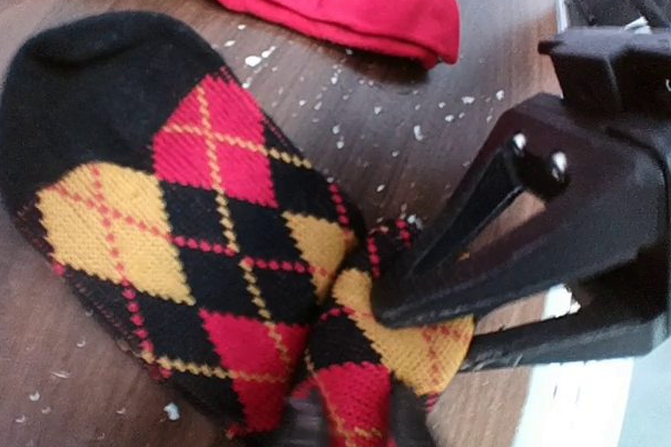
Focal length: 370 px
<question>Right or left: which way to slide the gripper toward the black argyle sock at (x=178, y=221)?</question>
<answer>left</answer>
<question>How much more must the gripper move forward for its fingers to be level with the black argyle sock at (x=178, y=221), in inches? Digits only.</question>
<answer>0.7</answer>
